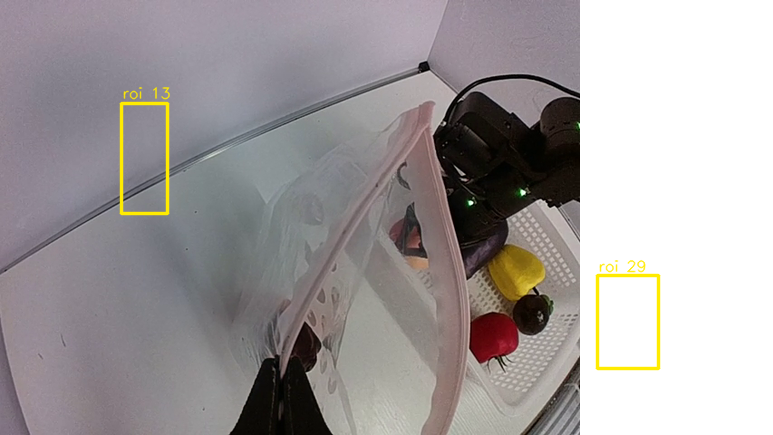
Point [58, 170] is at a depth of 40.6 centimetres.
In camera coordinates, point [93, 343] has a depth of 39.2 centimetres.
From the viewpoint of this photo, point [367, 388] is 36.1 centimetres away.
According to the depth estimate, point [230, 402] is 36.0 centimetres from the camera.
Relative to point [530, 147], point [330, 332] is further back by 20.1 centimetres.
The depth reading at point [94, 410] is 34.3 centimetres.
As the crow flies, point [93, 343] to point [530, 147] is 60.4 centimetres.
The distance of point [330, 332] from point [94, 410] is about 38.4 centimetres.
